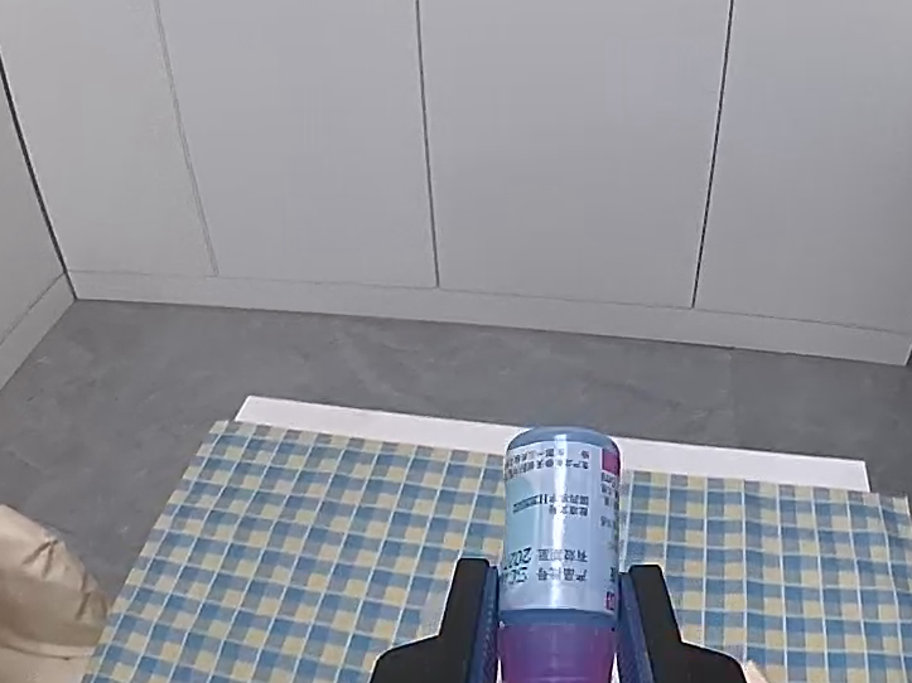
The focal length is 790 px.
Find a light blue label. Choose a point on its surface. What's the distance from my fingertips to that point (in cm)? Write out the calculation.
Where the fingertips would meet: pixel (548, 612), depth ≈ 12.9 cm
Light blue label: pixel (560, 487), depth ≈ 11.9 cm
Forward = object depth - fingertip depth = 11.9 - 12.9 = -1.0 cm
Right of the fingertips ≈ 0.2 cm
Down from the fingertips ≈ -2.3 cm
Distance = √(forward² + right² + down²) = √((-1.0)² + 0.2² + (-2.3)²) = 2.5 cm
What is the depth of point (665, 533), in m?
0.57
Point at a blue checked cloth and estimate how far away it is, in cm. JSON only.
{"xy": [294, 556], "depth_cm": 54.9}
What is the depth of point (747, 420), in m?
1.29
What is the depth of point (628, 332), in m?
1.44
